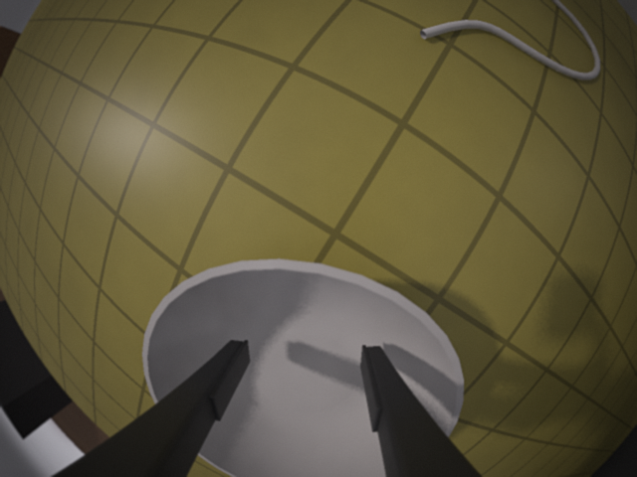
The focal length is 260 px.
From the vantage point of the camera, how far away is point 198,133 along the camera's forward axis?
0.374 ft

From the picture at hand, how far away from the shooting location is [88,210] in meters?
0.128

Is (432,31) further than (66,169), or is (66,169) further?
(66,169)

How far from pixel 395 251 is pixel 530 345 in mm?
114

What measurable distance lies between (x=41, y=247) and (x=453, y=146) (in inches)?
13.09

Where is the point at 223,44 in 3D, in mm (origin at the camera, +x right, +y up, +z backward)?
(-52, 107, -106)

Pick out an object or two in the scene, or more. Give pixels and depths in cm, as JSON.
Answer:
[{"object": "bowl", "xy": [299, 364], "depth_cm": 12.0}]

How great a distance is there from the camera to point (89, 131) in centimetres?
12.1

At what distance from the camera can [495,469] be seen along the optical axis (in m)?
0.127

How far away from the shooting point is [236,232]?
0.118 metres

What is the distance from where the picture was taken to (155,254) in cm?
12.5

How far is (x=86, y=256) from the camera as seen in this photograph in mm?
133

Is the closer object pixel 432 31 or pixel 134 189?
pixel 432 31

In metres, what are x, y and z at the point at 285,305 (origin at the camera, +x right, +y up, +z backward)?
(-0.015, -0.030, -0.113)

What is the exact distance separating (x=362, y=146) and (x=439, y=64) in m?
0.063

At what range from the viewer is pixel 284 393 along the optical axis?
0.406ft

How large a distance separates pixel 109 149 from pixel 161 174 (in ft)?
0.179
